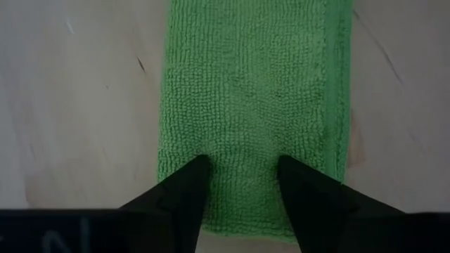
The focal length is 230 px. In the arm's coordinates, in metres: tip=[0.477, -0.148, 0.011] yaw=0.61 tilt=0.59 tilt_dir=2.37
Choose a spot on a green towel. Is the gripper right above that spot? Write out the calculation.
Green towel: pixel (255, 102)
Spot straight below the gripper: (247, 168)
Gap right in the image ≈ 0.004 m
Gap up in the image ≈ 0.030 m
Image right, in the arm's axes = (cos(yaw), sin(yaw)) = (cos(0.61), sin(0.61)) = (0.820, 0.573)
Image up, in the arm's axes = (-sin(yaw), cos(yaw)) = (-0.573, 0.820)
Move = gap right × image right + gap up × image up = 0.004 × (0.820, 0.573) + 0.030 × (-0.573, 0.820) = (-0.014, 0.027) m
New position = tip + move = (0.477, -0.148) + (-0.014, 0.027) = (0.463, -0.121) m
Distance to move = √((-0.014)² + 0.027²) = 0.030 m
Lined up (within 0.02 m)? 0.030 ≥ 0.02, so no
